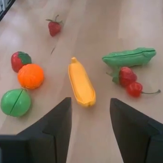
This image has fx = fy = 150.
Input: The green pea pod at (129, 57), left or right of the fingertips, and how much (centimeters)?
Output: right by 8.4 centimeters
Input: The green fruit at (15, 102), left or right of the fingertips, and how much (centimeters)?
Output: left by 11.1 centimeters
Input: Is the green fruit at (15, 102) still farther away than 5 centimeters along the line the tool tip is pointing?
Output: yes
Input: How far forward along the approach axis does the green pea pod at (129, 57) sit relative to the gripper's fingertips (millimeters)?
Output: 176 millimeters
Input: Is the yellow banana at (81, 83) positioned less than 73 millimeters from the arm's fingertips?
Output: no
